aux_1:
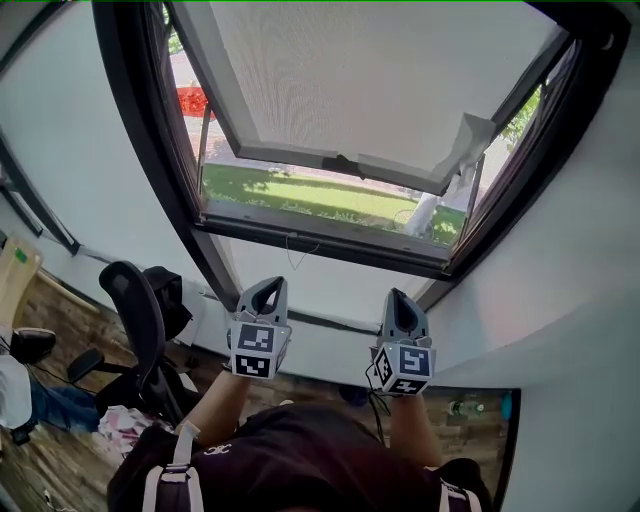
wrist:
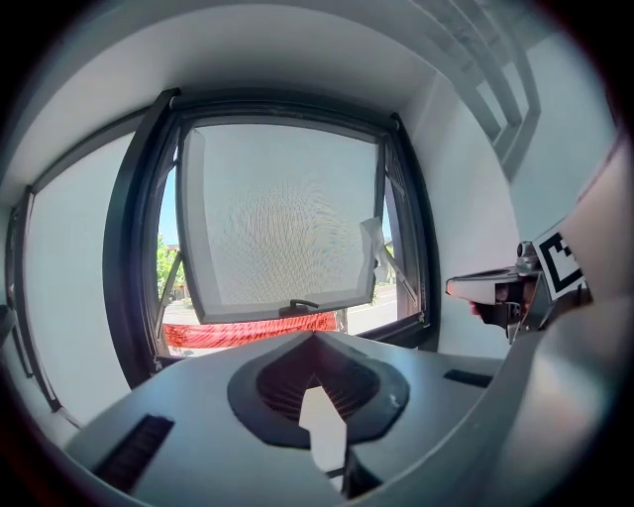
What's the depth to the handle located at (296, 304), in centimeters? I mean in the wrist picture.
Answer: 61.2
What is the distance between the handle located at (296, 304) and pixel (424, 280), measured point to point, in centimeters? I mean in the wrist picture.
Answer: 49.5
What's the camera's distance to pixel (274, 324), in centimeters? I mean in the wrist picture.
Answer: 59.8
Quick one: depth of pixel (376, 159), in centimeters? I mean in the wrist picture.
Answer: 58.0
